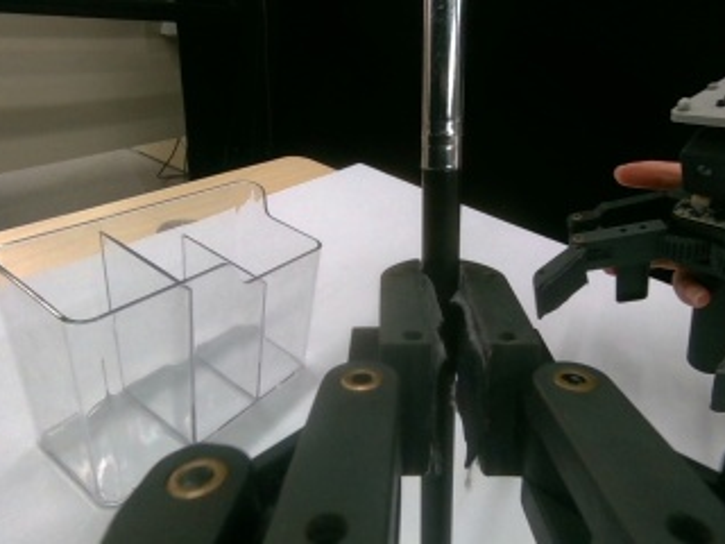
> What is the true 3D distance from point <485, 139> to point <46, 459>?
It comes to 103.6 centimetres.
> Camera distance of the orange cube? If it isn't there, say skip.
skip
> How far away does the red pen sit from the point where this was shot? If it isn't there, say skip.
skip
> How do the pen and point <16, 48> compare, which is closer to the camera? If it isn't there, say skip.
That's the pen.
